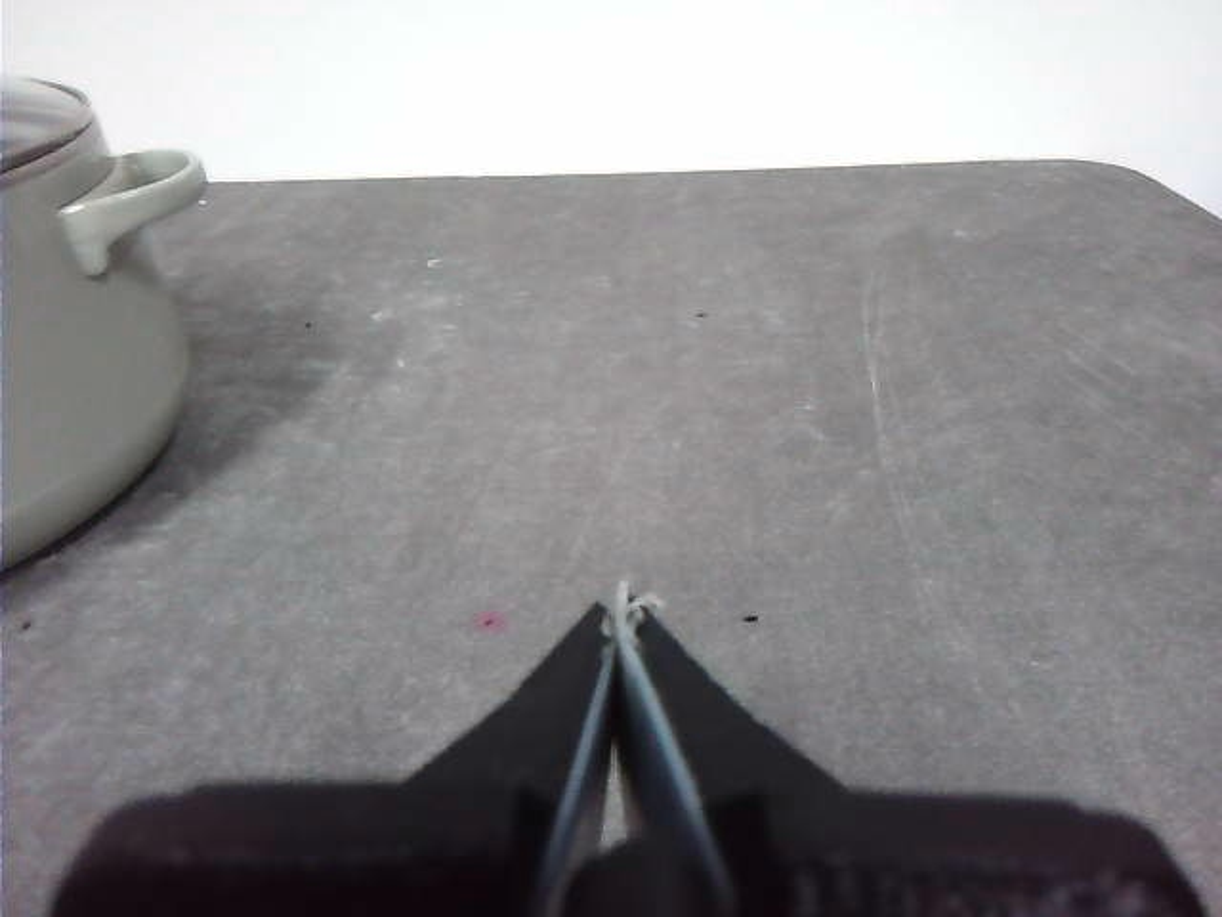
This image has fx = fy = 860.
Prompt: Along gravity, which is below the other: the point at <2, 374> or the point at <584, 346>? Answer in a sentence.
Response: The point at <584, 346> is lower.

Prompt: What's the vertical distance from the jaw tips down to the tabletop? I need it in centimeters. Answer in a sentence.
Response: The tips are 11.3 centimeters up.

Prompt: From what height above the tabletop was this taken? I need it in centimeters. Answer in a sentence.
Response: The camera is at 21.0 centimeters.

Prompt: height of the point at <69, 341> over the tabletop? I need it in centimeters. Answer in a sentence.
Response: Its height is 7.8 centimeters.

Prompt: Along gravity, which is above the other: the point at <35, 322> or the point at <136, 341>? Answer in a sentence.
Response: It's the point at <35, 322>.

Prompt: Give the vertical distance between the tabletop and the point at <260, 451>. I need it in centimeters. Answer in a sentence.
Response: Its height is 0.0 centimeters.

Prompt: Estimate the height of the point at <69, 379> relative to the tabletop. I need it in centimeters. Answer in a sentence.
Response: Its height is 6.6 centimeters.

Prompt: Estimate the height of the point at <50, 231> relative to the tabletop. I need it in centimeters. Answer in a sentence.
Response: It's 11.3 centimeters up.

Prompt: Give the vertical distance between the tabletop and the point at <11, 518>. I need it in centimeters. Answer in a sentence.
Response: It's 3.4 centimeters up.

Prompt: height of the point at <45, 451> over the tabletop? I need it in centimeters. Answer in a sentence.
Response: Its height is 4.9 centimeters.

